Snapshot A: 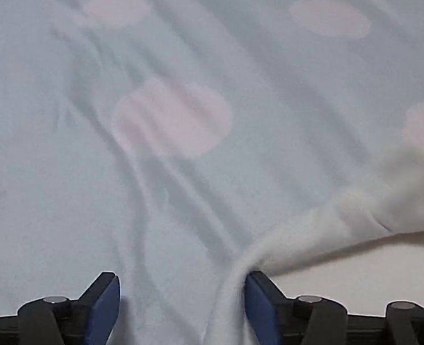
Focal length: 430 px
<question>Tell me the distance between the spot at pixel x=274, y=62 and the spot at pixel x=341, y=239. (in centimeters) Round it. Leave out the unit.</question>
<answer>14</answer>
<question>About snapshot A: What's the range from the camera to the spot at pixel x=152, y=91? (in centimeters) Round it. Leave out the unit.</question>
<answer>25</answer>
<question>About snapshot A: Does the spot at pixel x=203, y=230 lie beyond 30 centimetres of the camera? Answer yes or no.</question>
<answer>No</answer>
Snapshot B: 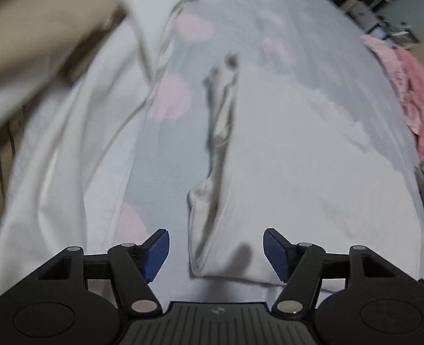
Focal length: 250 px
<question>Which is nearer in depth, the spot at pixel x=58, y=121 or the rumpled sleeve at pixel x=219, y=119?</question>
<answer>spot at pixel x=58, y=121</answer>
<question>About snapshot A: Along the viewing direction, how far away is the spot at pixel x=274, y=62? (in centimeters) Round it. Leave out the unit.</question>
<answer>27</answer>
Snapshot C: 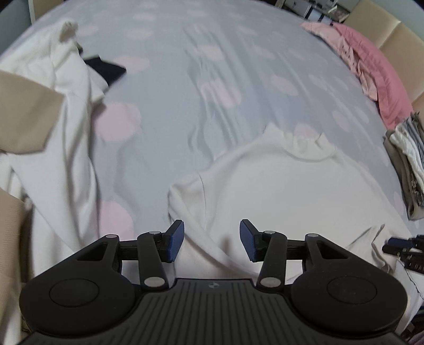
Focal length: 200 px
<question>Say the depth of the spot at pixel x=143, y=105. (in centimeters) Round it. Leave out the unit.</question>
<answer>25</answer>
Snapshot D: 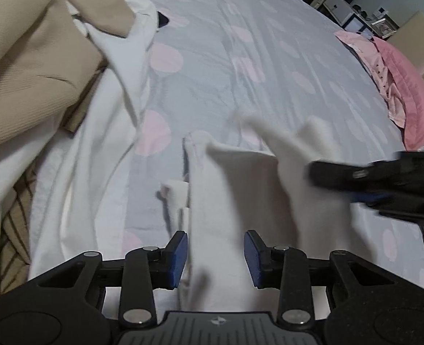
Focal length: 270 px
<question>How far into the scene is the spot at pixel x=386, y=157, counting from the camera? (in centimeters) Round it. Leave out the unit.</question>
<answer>61</answer>
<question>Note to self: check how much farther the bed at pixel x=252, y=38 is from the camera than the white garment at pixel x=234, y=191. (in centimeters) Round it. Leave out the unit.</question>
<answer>29</answer>
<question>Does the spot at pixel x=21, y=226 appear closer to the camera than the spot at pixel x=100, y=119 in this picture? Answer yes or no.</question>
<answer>Yes</answer>
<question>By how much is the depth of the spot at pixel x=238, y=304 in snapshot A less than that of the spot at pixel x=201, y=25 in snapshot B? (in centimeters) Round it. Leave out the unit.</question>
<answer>14</answer>
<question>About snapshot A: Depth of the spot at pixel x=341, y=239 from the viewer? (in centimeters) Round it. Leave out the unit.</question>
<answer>17</answer>
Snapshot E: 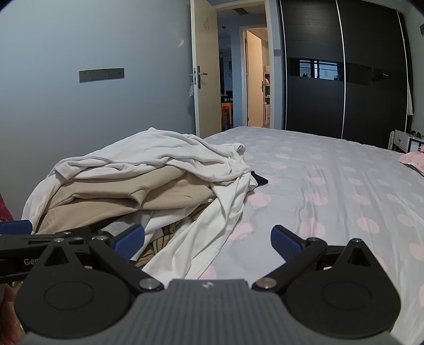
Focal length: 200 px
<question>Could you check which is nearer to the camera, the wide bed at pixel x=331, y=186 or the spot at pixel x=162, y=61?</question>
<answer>wide bed at pixel x=331, y=186</answer>
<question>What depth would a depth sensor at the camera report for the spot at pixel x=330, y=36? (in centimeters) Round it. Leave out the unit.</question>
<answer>160</answer>
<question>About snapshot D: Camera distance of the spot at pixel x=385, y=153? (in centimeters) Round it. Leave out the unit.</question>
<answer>61</answer>
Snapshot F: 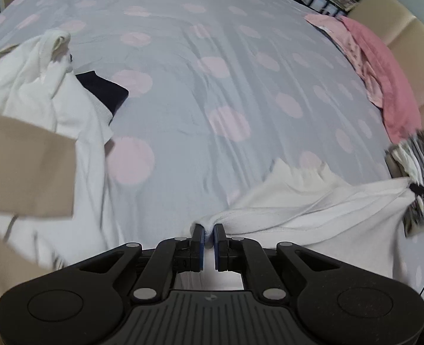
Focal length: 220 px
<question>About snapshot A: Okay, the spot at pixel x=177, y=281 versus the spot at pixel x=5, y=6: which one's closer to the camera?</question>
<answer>spot at pixel x=177, y=281</answer>
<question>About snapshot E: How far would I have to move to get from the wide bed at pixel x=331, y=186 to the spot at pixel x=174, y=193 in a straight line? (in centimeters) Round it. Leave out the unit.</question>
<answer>51</answer>
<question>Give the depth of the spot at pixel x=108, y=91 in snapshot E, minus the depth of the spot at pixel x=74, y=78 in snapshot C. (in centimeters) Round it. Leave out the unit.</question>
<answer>90</answer>
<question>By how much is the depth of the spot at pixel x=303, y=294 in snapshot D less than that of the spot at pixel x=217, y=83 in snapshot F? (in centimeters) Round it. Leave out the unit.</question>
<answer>31</answer>
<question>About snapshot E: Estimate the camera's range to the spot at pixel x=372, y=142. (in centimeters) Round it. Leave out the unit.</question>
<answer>177</answer>
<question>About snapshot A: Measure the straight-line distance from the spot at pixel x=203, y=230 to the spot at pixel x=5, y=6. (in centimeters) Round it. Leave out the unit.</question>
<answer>30</answer>
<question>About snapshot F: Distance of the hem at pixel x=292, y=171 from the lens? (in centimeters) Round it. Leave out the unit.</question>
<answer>33</answer>
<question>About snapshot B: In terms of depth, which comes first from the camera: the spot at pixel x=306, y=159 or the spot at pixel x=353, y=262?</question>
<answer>spot at pixel x=353, y=262</answer>
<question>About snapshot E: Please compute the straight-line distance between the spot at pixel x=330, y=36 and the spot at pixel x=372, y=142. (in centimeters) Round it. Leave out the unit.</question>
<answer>139</answer>
